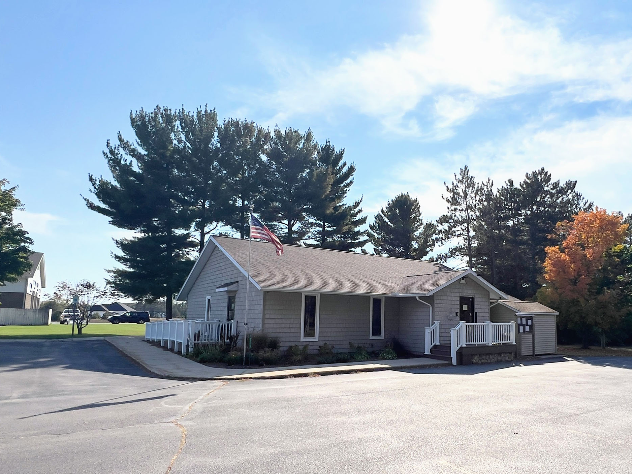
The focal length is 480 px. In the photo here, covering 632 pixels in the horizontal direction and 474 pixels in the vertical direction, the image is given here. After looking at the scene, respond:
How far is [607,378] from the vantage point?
14906mm

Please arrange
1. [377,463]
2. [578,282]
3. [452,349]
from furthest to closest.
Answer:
[578,282]
[452,349]
[377,463]

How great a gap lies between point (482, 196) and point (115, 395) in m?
36.5

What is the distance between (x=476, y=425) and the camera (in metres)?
7.92

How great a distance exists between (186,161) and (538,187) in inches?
1115

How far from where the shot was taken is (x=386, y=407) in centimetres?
931

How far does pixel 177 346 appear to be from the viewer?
64.0 feet

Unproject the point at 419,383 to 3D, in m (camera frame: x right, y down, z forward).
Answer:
(2.72, 3.86, 12.89)

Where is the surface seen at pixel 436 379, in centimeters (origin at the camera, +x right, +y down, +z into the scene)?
(342, 407, 1402)

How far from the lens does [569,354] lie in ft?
80.1

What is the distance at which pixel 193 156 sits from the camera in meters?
37.9

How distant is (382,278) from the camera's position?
22.3 meters

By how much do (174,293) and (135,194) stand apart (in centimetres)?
792

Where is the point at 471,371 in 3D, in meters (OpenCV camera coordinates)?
(5.19, 4.51, 16.51)

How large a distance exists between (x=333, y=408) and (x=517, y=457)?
3629 millimetres

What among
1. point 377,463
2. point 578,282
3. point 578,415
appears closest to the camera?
point 377,463

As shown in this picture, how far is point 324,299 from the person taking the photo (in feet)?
62.5

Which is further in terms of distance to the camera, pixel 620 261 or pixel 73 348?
pixel 620 261

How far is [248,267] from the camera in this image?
1676cm

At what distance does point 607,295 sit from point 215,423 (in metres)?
24.8

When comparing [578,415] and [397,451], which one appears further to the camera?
[578,415]

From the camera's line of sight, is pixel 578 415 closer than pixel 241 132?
Yes

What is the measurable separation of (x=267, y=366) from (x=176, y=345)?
5455mm
